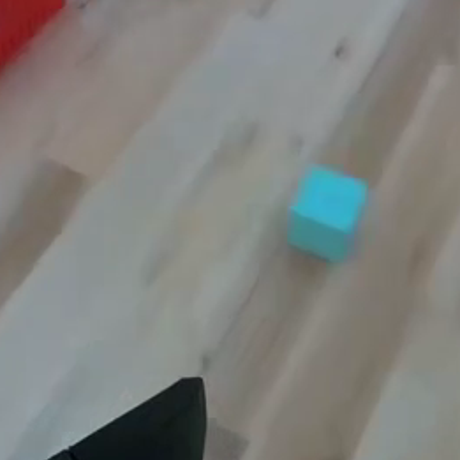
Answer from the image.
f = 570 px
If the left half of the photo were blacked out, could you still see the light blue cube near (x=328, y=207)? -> yes
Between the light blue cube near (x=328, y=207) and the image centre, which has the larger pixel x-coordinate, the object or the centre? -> the object
